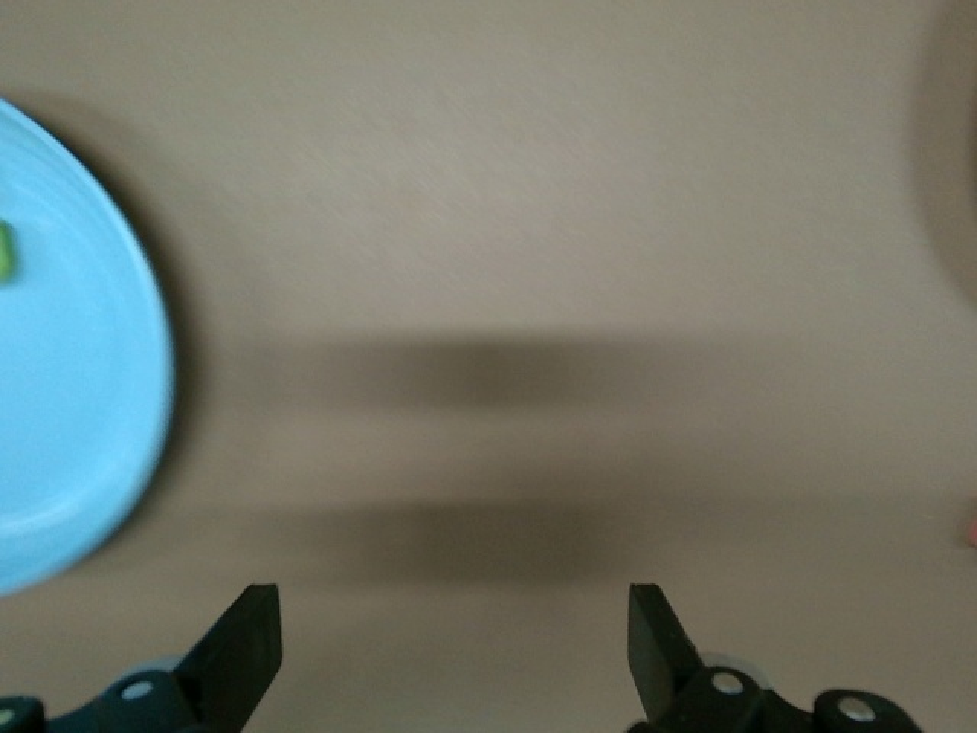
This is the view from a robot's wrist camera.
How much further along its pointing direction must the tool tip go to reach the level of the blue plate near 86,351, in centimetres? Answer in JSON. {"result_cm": 7.2}
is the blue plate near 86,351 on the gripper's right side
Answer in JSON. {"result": false}
